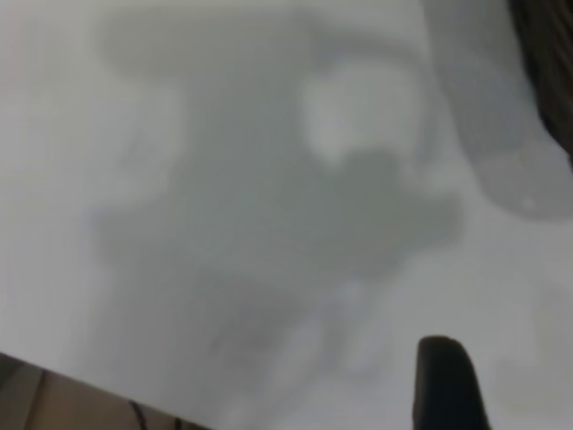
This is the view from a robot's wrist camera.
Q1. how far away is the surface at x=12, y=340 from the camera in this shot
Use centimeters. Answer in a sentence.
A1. The surface at x=12, y=340 appears at a camera distance of 32.0cm.

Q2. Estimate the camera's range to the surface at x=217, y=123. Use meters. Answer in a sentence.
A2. The distance between the lens and the surface at x=217, y=123 is 0.312m.

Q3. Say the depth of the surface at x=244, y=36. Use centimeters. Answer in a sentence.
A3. The range from the camera to the surface at x=244, y=36 is 30.7cm.

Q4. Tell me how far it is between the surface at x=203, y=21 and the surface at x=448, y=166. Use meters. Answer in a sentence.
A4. The estimated distance from the surface at x=448, y=166 to the surface at x=203, y=21 is 0.123m.

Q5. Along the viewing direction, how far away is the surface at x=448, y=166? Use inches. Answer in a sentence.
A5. Seen from the camera, the surface at x=448, y=166 lies at a depth of 12.6in.

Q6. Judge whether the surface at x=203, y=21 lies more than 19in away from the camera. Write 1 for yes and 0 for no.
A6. 0

